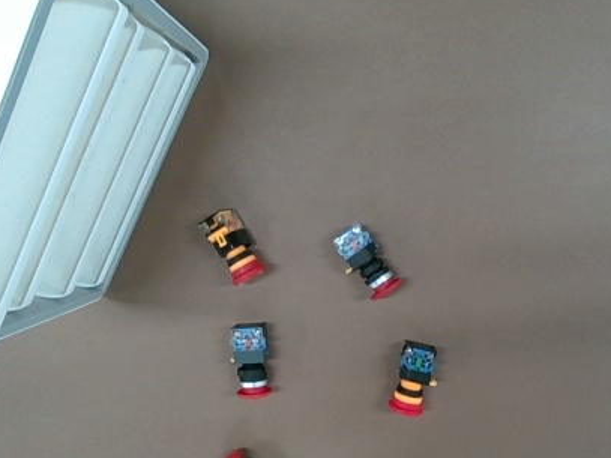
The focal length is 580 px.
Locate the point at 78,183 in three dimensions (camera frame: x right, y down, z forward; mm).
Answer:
(-181, -35, 489)

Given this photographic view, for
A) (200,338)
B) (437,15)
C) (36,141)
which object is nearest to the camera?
(36,141)

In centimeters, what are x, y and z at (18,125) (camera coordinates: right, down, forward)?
(-17.6, -6.3, 38.3)

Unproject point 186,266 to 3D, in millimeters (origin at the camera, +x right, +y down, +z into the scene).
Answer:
(-125, 41, 633)

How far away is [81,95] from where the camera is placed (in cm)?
43.0

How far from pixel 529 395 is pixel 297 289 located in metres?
0.280

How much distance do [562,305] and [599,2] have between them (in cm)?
30.9

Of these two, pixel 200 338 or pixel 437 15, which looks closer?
pixel 437 15

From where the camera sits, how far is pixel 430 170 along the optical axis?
60.3 centimetres

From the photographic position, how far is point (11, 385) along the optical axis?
66.1 centimetres

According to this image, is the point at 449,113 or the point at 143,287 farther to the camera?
the point at 143,287

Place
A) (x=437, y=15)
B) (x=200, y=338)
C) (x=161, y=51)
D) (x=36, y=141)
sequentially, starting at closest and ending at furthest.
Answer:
(x=36, y=141) < (x=161, y=51) < (x=437, y=15) < (x=200, y=338)

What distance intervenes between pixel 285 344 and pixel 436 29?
361mm

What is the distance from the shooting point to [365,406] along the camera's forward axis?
0.624 meters

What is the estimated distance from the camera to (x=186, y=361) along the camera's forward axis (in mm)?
640

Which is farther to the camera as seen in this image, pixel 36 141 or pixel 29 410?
pixel 29 410

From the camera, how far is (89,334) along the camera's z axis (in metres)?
0.648

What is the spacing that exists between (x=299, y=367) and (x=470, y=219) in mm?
243

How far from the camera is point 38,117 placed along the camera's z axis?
399 mm

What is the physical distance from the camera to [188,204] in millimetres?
629

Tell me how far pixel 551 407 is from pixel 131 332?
1.539ft

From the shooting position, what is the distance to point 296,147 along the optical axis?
24.20 inches

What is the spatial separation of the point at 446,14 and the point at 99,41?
0.341 metres
